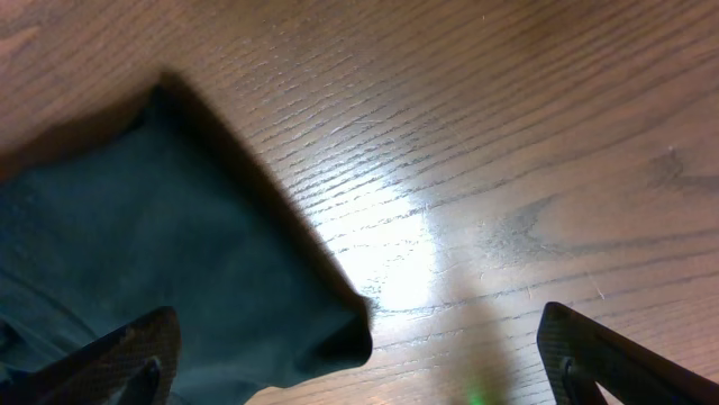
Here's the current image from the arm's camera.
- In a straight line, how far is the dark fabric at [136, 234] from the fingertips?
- about 6.8 in
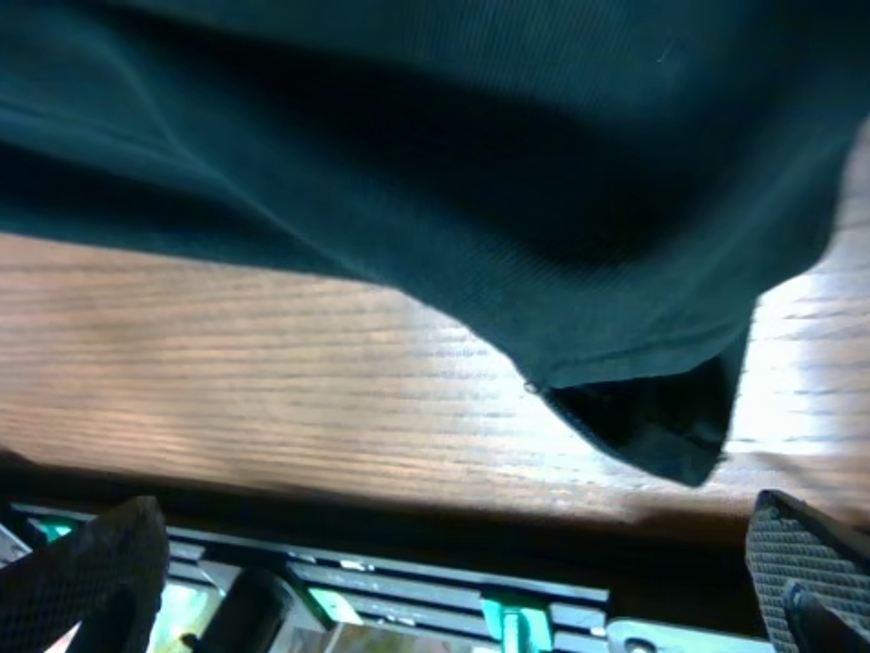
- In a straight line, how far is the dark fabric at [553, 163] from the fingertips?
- about 2.7 in
